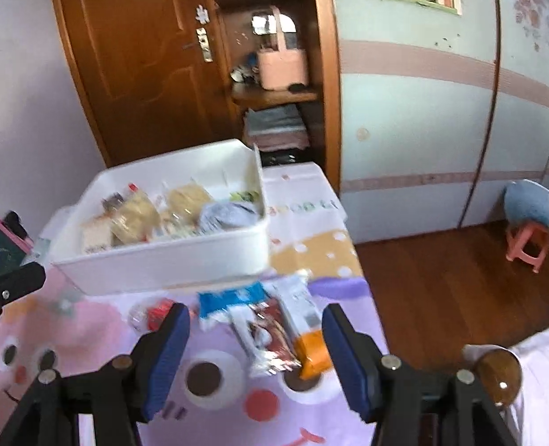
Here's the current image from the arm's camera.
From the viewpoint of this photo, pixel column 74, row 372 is 23.3 cm away.
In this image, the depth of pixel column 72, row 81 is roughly 107.9 cm.
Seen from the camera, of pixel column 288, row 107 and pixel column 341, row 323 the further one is pixel column 288, row 107.
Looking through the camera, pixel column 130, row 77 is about 118.2 cm away.
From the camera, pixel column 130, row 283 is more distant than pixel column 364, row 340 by 23.1 cm.
